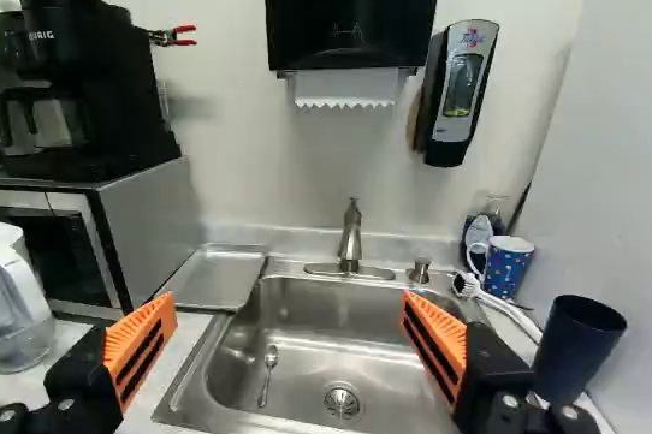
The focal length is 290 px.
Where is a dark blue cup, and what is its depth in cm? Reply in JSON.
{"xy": [578, 348], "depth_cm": 41.3}
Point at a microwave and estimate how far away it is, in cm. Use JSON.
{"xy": [71, 235], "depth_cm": 55.1}
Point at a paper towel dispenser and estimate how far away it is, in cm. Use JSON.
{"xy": [353, 5], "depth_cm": 48.2}
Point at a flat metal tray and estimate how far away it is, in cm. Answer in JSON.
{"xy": [217, 279], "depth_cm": 79.2}
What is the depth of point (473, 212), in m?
0.785
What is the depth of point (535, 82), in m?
0.643
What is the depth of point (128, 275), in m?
0.614
